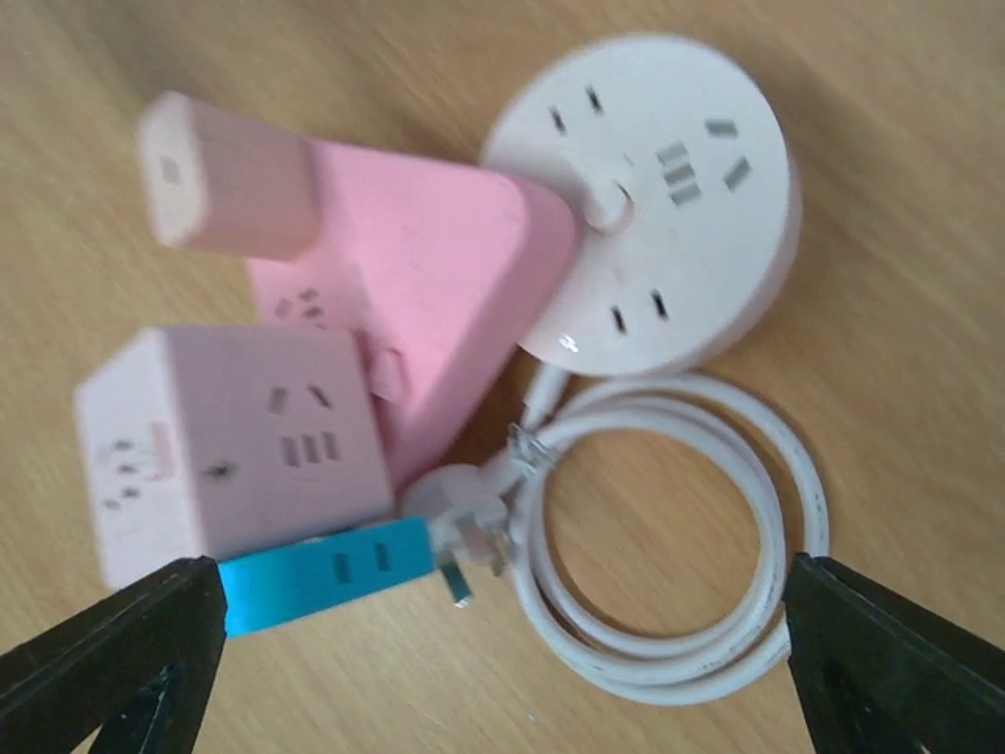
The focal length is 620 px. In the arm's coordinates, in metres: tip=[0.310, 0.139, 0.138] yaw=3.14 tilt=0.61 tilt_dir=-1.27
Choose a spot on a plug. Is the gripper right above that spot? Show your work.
Plug: pixel (465, 514)
Where the gripper would land: (575, 512)
Gap right in the picture ~ -0.032 m
Gap up in the picture ~ 0.002 m
Picture right, in the arm's axes = (cos(yaw), sin(yaw)) = (cos(3.14), sin(3.14)) = (-1.000, 0.002)
Picture up, in the arm's axes = (-sin(yaw), cos(yaw)) = (-0.002, -1.000)
Move = gap right * picture right + gap up * picture up = -0.032 * (-1.000, 0.002) + 0.002 * (-0.002, -1.000) = (0.032, -0.002) m
Target = tip + move = (0.310, 0.139) + (0.032, -0.002) = (0.342, 0.137) m
Distance to move = sqrt(0.032**2 + (-0.002)**2) = 0.032 m
Lined up (within 0.02 m)? 0.032 >= 0.02, so no
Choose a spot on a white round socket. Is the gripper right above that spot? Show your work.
White round socket: pixel (654, 134)
Where the gripper would land: (575, 512)
Gap right in the picture ~ 0.029 m
Gap up in the picture ~ 0.111 m
Picture right, in the arm's axes = (cos(yaw), sin(yaw)) = (cos(3.14), sin(3.14)) = (-1.000, 0.002)
Picture up, in the arm's axes = (-sin(yaw), cos(yaw)) = (-0.002, -1.000)
Move = gap right * picture right + gap up * picture up = 0.029 * (-1.000, 0.002) + 0.111 * (-0.002, -1.000) = (-0.029, -0.111) m
Target = tip + move = (0.310, 0.139) + (-0.029, -0.111) = (0.281, 0.028) m
Distance to move = sqrt((-0.029)**2 + (-0.111)**2) = 0.115 m
Lined up (within 0.02 m)? 0.115 >= 0.02, so no
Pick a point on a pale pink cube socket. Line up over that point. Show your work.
Pale pink cube socket: pixel (231, 443)
Where the gripper would land: (575, 512)
Gap right in the picture ~ -0.074 m
Gap up in the picture ~ 0.023 m
Picture right, in the arm's axes = (cos(yaw), sin(yaw)) = (cos(3.14), sin(3.14)) = (-1.000, 0.002)
Picture up, in the arm's axes = (-sin(yaw), cos(yaw)) = (-0.002, -1.000)
Move = gap right * picture right + gap up * picture up = -0.074 * (-1.000, 0.002) + 0.023 * (-0.002, -1.000) = (0.074, -0.023) m
Target = tip + move = (0.310, 0.139) + (0.074, -0.023) = (0.384, 0.116) m
Distance to move = sqrt(0.074**2 + (-0.023)**2) = 0.077 m
Lined up already (within 0.02 m)? 0.077 >= 0.02, so no
